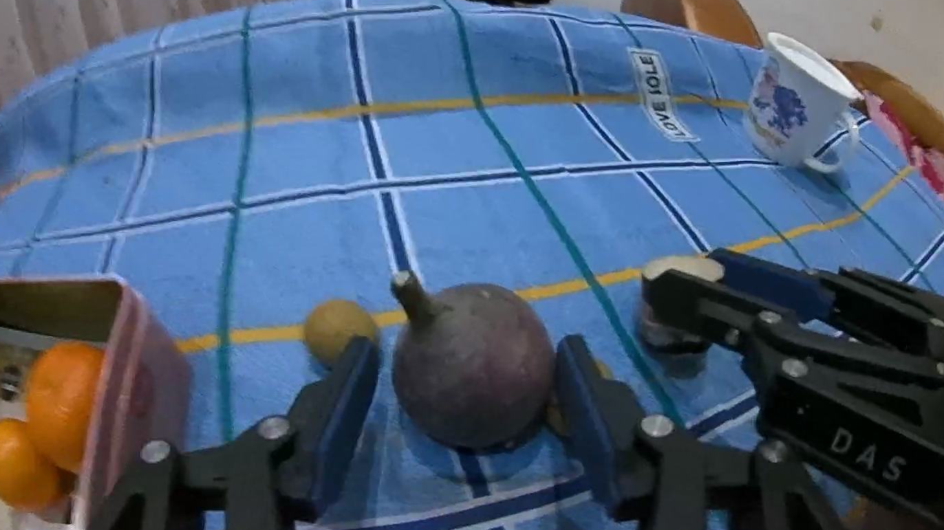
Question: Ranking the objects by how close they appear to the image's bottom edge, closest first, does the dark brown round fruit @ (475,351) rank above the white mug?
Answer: yes

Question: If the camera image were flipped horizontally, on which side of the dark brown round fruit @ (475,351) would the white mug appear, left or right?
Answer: left

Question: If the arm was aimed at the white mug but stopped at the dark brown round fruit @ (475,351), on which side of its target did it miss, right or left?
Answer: left

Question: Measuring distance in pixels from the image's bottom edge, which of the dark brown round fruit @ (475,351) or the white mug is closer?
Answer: the dark brown round fruit

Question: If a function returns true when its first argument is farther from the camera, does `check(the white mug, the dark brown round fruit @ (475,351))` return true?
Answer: yes

